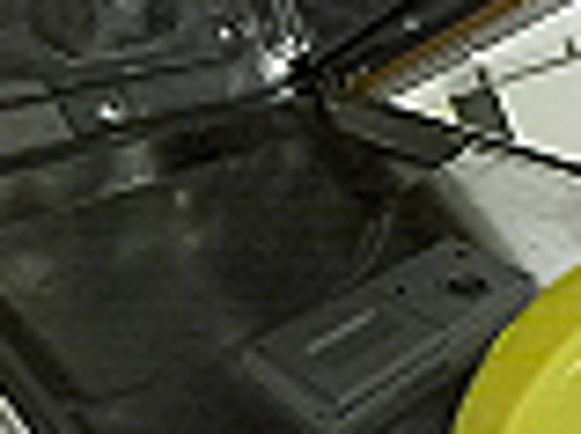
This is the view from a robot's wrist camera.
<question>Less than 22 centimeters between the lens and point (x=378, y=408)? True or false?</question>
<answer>False.</answer>
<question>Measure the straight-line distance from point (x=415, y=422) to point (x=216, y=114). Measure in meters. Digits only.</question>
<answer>0.591</answer>
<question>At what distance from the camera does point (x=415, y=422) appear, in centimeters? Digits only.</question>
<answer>34.7</answer>
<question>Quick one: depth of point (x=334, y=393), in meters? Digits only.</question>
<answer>0.367</answer>
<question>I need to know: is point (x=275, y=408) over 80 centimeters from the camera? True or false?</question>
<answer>False.</answer>
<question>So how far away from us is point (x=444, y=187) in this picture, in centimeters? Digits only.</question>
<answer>63.9</answer>
